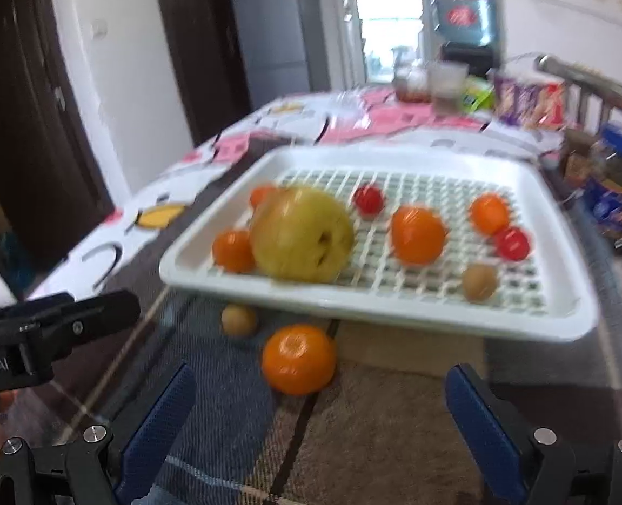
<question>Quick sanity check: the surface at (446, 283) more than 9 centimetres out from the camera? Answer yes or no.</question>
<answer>yes</answer>
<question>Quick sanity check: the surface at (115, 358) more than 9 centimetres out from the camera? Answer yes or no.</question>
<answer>yes</answer>
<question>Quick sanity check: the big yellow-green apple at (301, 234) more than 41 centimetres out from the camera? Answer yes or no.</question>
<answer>no</answer>
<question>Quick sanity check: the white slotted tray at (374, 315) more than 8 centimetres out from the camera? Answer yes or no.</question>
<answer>yes</answer>
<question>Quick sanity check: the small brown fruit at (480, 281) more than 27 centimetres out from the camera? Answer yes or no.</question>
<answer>no</answer>
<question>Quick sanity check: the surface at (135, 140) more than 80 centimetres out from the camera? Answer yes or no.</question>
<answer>yes</answer>
